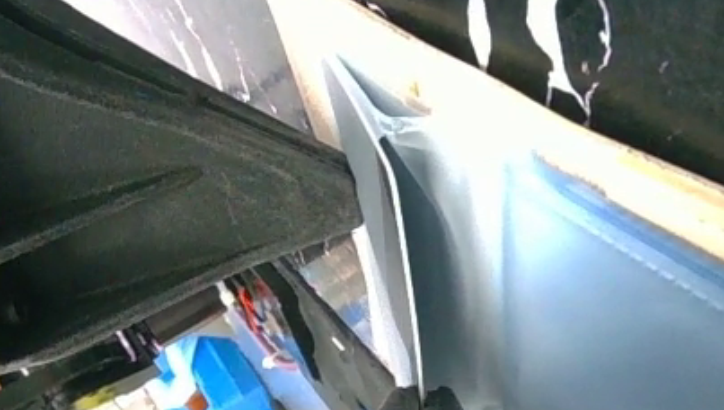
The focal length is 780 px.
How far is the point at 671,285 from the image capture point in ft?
0.273

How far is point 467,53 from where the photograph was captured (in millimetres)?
112

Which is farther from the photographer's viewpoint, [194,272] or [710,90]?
[194,272]

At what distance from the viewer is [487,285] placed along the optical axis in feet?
0.400

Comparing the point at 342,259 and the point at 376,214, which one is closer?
the point at 376,214

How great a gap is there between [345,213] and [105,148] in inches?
1.94

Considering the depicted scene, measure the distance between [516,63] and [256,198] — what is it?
0.076 metres

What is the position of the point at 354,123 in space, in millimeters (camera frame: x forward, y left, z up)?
(149, 1, 15)

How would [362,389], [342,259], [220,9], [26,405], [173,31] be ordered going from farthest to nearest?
[26,405] → [362,389] → [173,31] → [342,259] → [220,9]

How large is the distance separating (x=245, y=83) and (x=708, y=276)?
0.176 meters

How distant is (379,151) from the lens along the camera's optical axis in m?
0.136

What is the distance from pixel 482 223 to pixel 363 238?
0.260 ft

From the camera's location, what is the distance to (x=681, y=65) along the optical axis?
7.6 cm

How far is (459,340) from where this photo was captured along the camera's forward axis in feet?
0.458

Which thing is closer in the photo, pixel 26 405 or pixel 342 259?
pixel 342 259

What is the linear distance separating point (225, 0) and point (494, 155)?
12.3 centimetres

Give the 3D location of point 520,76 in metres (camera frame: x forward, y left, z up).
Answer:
(0.103, -0.021, 0.017)

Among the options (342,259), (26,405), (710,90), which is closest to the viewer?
(710,90)

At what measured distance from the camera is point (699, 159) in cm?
8.0

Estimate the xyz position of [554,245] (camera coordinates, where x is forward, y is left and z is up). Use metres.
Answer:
(0.101, -0.025, -0.005)

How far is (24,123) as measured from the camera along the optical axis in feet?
0.487

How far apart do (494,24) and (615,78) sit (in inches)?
0.86

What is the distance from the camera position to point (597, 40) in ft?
0.282
